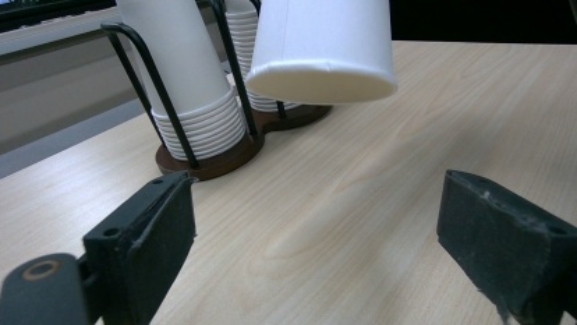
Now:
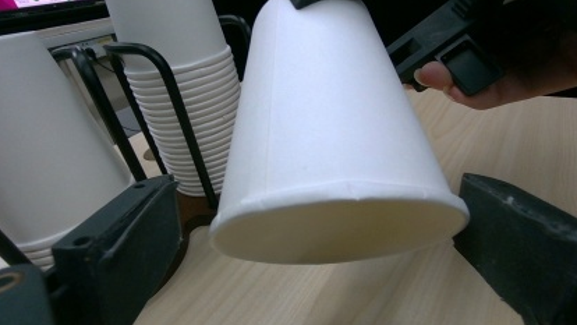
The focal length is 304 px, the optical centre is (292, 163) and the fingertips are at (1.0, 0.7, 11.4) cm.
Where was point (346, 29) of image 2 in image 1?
out of view
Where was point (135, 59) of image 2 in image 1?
[237, 2]
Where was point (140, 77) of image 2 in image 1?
[238, 17]
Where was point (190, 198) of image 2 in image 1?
[263, 113]
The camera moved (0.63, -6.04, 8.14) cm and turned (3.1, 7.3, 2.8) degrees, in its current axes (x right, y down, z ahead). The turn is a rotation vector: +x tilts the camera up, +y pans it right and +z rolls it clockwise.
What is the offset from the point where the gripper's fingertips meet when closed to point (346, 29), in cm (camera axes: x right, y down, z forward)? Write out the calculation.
Same point in image 1: out of view, so can't triangulate
Depth ≈ 9.9 cm
Right of the camera = (x − centre x) × depth ÷ focal length = (346 − 292) × 9.9 ÷ 304 = 1.8 cm
Down from the camera = (y − centre y) × depth ÷ focal length = (29 − 163) × 9.9 ÷ 304 = -4.4 cm
From the fingertips = (right, down, depth) − fingertips = (1.8, -4.4, 9.9) − (1.0, 0.7, 11.4) = (0.8, -5.1, -1.5) cm
Between the fingers? no
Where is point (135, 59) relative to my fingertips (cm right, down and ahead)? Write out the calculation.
Same point in image 1: (237, 2)
Lens distortion: small
Corrected for the turn = (237, 2) rotated by (-3.1, -7.3, -2.8) degrees = (190, 21)
Parallax in x = 190 − 135 = 55 px
Pixels from centre = 190 − 292 = -102 px
Depth = (focal length × move right − pixels from centre × move ahead) ÷ parallax = (304 × 0.63 − (-102) × 8.14) ÷ 55 = (191.52 − (-830.28)) ÷ 55 = 1021.8 ÷ 55 = 18.6 cm
Right of the camera ≈ -9.8 cm
Down from the camera ≈ -6.4 cm
From the fingertips = (right, down, depth) − fingertips = (-9.8, -6.4, 18.6) − (1.0, 0.7, 11.4) = (-10.8, -7.1, 7.2) cm
Between the fingers? no
